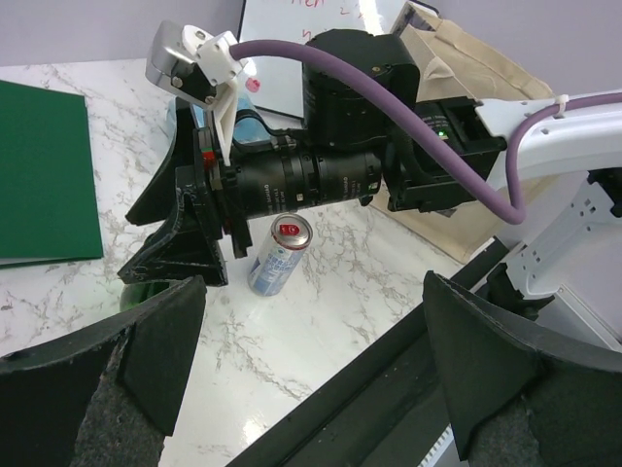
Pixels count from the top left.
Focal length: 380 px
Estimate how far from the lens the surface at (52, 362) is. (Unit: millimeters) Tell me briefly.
The surface at (52, 362) sits 68 mm from the camera.
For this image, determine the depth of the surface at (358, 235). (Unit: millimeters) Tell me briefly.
The surface at (358, 235) sits 690 mm from the camera.
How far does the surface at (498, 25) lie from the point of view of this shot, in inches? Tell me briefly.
The distance between the lens and the surface at (498, 25) is 29.9 in.
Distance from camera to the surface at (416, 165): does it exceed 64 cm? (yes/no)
No
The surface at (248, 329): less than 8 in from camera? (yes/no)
No
